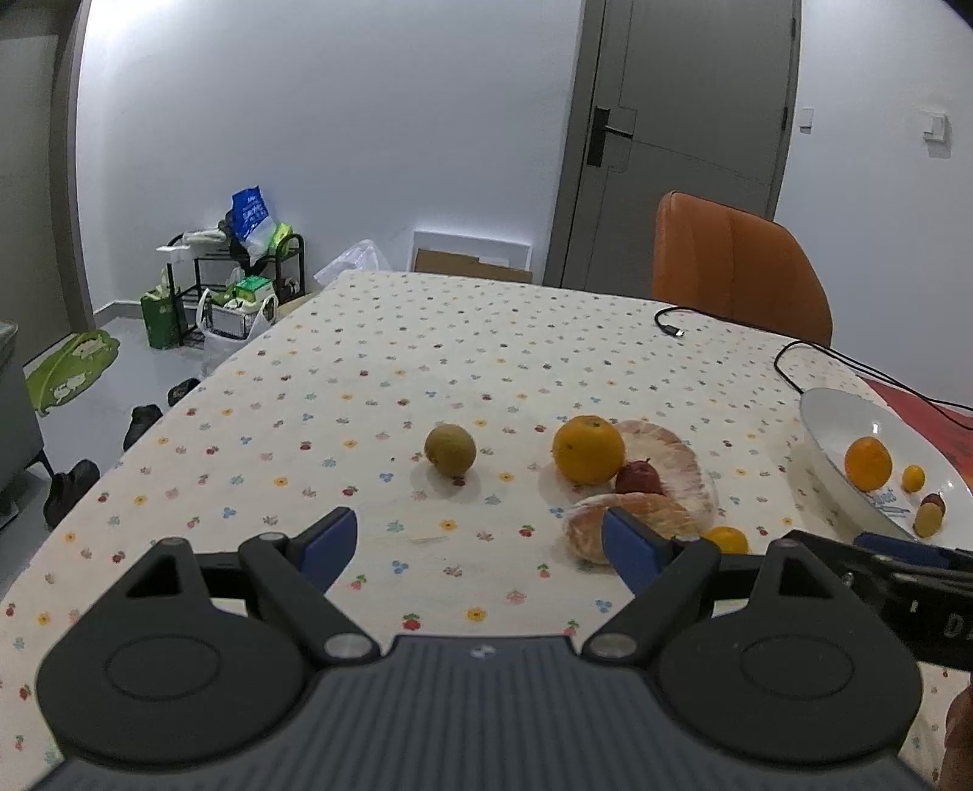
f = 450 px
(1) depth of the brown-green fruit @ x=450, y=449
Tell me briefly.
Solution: Roughly 226 millimetres from the viewpoint.
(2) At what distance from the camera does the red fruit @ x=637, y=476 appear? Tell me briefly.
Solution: Maybe 226 millimetres.
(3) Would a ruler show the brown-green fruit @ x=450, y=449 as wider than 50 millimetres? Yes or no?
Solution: No.
